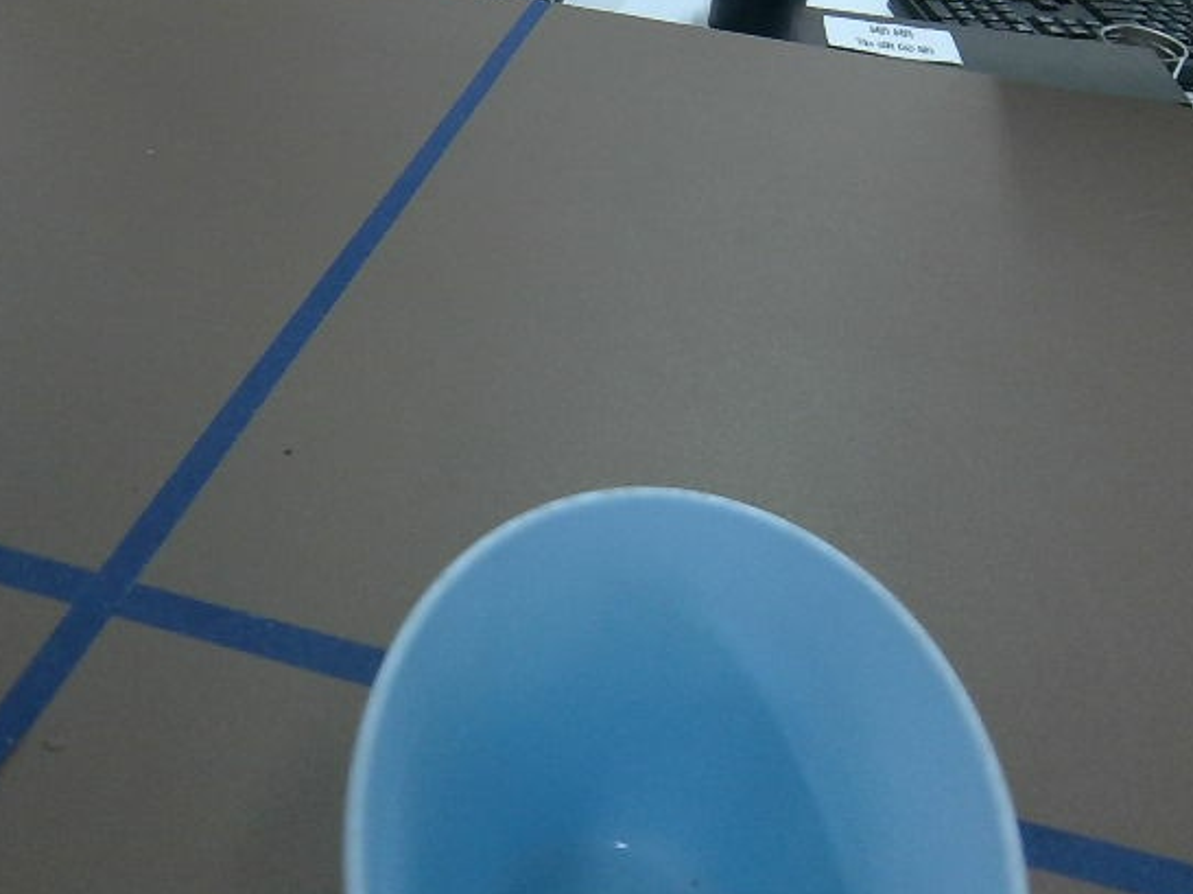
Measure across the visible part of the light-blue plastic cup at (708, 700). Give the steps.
Physical size ≈ 8.5 cm
Endpoints: (370, 700), (969, 700)
Apparent size = 969 - 370 = 599 px
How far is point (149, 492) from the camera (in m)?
0.270
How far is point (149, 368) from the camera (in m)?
0.305
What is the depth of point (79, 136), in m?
0.401
